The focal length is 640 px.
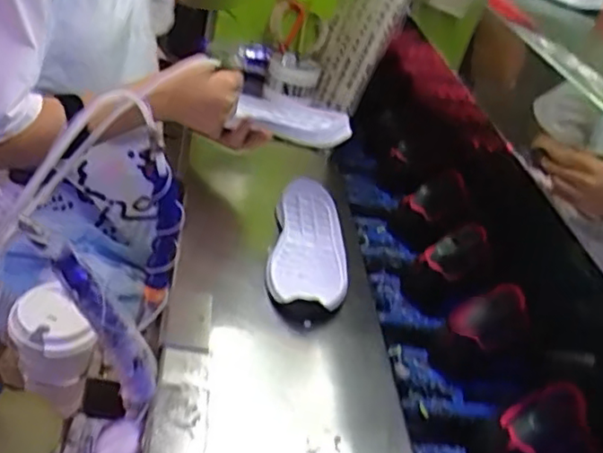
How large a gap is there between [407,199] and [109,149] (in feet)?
1.473

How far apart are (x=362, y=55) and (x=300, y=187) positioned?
345mm

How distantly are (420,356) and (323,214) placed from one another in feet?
0.823

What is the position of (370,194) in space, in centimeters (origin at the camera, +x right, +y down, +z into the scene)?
(12.4, -5.8, 115.9)

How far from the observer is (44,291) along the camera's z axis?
662 mm

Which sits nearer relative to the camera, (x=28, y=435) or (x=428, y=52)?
(x=28, y=435)

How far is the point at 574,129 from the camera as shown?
1.166 meters

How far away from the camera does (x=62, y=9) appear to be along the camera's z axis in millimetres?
705

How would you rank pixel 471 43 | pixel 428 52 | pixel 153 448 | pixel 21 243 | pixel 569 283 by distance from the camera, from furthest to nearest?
pixel 428 52
pixel 471 43
pixel 569 283
pixel 21 243
pixel 153 448

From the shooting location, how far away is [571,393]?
64.4cm

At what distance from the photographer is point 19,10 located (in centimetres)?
60.8

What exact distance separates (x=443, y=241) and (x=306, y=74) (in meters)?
0.592

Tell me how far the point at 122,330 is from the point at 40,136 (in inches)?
10.66

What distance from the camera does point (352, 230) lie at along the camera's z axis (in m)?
1.024

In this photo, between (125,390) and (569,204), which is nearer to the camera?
(125,390)

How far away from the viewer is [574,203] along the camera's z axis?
0.916 metres

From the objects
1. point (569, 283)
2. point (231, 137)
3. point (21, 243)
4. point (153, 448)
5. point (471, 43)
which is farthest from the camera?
point (471, 43)

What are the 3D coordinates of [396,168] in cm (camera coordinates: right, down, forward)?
(17.7, -10.9, 120.1)

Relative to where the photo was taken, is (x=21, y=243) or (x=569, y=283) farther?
(x=569, y=283)

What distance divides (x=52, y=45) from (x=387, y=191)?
63.7cm

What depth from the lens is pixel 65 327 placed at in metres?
0.651

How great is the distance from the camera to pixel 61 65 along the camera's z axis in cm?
74.6

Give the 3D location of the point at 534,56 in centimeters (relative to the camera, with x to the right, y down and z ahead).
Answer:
(51.5, -37.7, 142.3)
